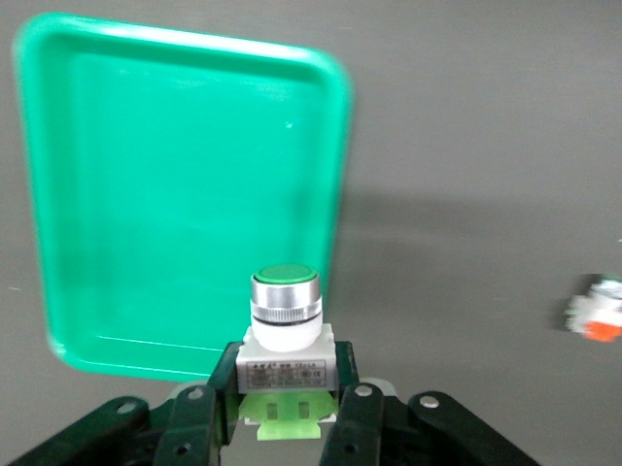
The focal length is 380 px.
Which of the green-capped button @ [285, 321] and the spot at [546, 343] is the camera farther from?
The spot at [546, 343]
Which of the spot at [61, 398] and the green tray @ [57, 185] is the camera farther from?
The spot at [61, 398]
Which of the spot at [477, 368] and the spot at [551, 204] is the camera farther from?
The spot at [477, 368]
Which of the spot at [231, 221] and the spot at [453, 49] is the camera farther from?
The spot at [231, 221]
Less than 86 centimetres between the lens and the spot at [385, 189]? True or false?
True
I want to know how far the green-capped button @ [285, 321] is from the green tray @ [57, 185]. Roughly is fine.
31 centimetres
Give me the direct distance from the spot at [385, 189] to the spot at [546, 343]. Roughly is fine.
26 centimetres
